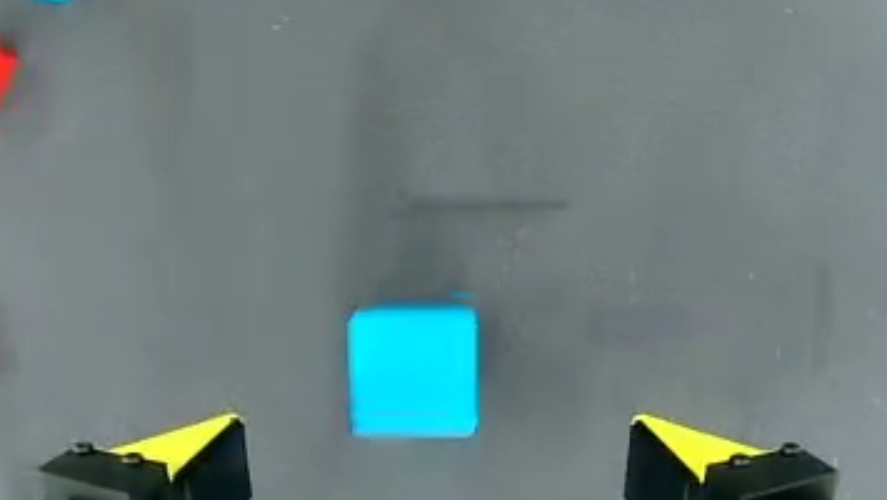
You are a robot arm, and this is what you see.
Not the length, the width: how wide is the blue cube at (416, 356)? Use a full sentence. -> The span of the blue cube at (416, 356) from edge to edge is 3.0 centimetres.
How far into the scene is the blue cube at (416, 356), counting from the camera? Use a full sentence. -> Along the camera's viewing axis, the blue cube at (416, 356) is 12.5 centimetres out.
